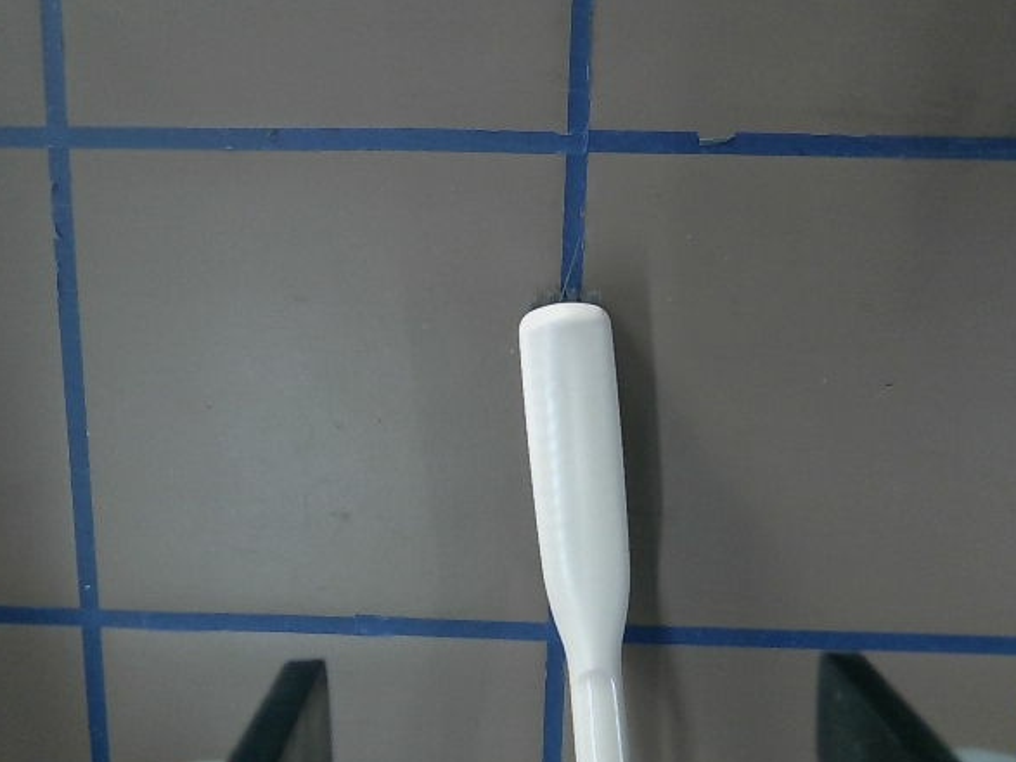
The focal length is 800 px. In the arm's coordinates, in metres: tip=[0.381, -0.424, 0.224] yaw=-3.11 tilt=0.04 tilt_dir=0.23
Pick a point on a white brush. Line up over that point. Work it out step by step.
White brush: pixel (572, 419)
Spot straight below the gripper: (556, 483)
Offset right in the picture: about 0.007 m
Offset up in the picture: about 0.027 m
Picture right, in the arm's axes = (cos(yaw), sin(yaw)) = (cos(-3.11), sin(-3.11)) = (-1.000, -0.032)
Picture up, in the arm's axes = (-sin(yaw), cos(yaw)) = (0.032, -1.000)
Move = offset right * picture right + offset up * picture up = 0.007 * (-1.000, -0.032) + 0.027 * (0.032, -1.000) = (-0.006, -0.027) m
Goal = tip + move = (0.381, -0.424) + (-0.006, -0.027) = (0.375, -0.451) m
Length of the move = sqrt((-0.006)^2 + (-0.027)^2) = 0.028 m
Lined up to begin with (within 0.02 m)? 0.028 >= 0.02, so no
